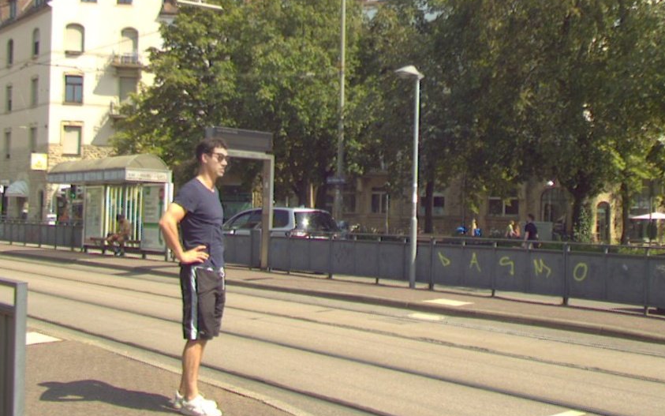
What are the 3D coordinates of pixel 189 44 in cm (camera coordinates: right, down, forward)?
(-693, -771, 3812)

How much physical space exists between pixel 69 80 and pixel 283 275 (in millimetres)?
41303

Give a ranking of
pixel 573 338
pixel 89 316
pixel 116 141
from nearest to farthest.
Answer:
pixel 573 338
pixel 89 316
pixel 116 141

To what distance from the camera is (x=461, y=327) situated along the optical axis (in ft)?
38.6

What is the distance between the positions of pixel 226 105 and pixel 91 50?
992 inches

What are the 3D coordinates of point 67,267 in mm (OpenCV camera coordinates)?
(-8692, 1887, 25924)

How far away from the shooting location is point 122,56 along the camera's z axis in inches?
2171

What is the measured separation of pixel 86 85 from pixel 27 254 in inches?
1091

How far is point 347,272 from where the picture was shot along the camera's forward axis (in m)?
16.3

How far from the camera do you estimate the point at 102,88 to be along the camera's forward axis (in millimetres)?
54800

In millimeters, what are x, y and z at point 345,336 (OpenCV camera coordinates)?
(199, 1808, 11419)

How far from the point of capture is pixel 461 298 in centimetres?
1413

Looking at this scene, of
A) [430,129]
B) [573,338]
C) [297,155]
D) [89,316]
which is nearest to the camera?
[573,338]

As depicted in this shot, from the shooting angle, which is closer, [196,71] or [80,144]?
[196,71]

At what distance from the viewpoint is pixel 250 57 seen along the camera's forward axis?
3506 cm

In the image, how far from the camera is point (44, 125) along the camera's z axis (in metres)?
54.5

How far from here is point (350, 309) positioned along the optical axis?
13.7 metres

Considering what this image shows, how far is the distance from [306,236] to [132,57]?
39.6 meters

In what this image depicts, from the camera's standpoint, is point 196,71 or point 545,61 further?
point 196,71

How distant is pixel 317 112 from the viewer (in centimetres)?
3060

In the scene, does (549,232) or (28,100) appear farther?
(28,100)

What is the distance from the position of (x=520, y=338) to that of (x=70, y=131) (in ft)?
159

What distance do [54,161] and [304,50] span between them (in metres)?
24.3
